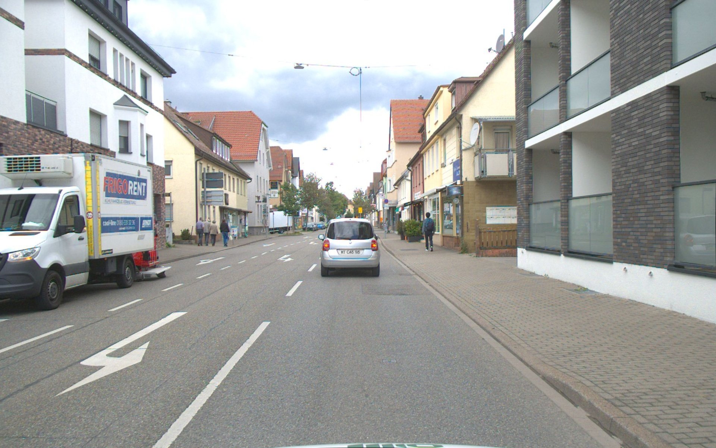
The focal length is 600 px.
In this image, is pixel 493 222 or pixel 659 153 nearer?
pixel 659 153

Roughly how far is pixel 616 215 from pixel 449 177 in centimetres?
1904

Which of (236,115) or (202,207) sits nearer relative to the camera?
(202,207)

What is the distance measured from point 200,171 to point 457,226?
68.7 ft

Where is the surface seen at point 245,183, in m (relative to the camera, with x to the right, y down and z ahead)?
(-12.15, -3.58, 61.79)

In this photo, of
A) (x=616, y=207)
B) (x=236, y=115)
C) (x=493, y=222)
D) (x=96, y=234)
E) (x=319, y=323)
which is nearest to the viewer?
(x=319, y=323)

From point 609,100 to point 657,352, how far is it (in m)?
6.31

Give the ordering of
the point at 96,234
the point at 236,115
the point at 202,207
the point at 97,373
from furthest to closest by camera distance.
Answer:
the point at 236,115
the point at 202,207
the point at 96,234
the point at 97,373

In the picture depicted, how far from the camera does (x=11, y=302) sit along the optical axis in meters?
10.3

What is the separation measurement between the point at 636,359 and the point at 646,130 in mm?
4885

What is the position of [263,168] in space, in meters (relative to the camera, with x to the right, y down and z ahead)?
(-12.18, -5.96, 72.80)

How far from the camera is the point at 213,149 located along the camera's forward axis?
49010 mm

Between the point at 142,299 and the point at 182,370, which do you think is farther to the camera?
the point at 142,299

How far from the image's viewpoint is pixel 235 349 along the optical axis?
7565 millimetres

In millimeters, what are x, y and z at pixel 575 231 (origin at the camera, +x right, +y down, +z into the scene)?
(4860, 249, 13828)

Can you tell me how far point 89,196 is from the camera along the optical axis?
1274 cm

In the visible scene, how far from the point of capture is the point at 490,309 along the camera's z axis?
10.6 m

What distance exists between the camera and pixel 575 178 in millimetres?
13851

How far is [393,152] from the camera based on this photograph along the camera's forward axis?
73.0 m

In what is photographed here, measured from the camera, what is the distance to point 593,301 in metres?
10.5

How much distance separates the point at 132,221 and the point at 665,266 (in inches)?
456

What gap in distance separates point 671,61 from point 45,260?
1098 centimetres

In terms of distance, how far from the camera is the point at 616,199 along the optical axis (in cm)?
1108
